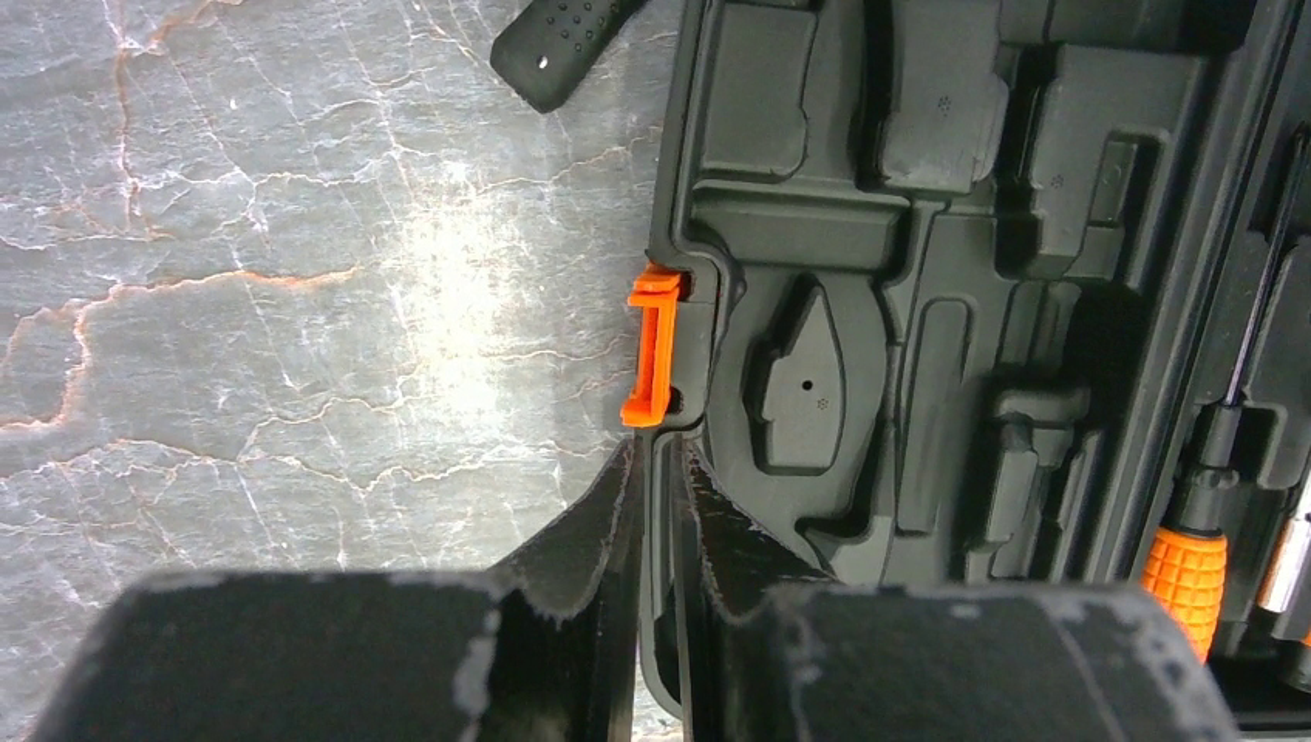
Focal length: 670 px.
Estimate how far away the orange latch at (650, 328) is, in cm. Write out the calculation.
Actual span: about 4.2 cm
Endpoints: (641, 428), (657, 266)
Apparent span = sqrt((657 - 641)^2 + (428 - 266)^2) = 163 px
Depth = focal length * actual span / apparent span = 670 * 4.2 / 163 = 17.3 cm
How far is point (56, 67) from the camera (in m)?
0.174
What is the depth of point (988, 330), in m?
0.206
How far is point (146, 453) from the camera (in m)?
0.204
